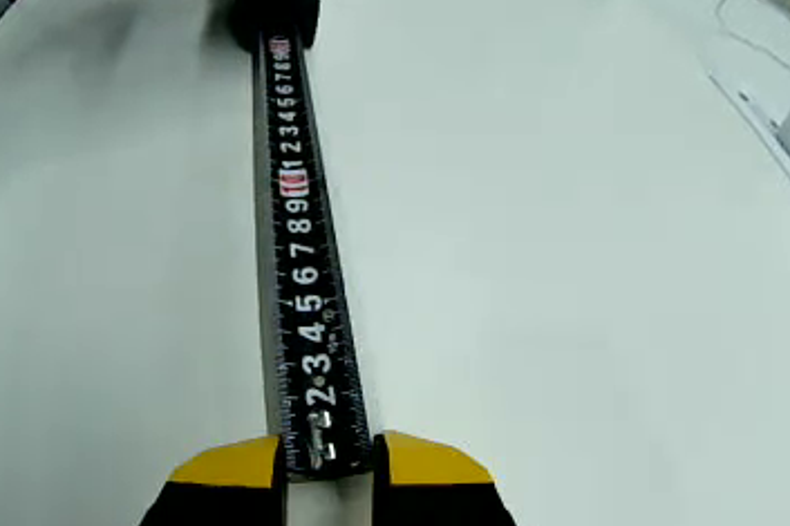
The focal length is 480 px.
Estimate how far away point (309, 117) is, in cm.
20.3
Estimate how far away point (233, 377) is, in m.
0.141
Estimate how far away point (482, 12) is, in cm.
30.9
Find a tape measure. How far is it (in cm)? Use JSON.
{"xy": [318, 406], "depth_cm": 11.7}
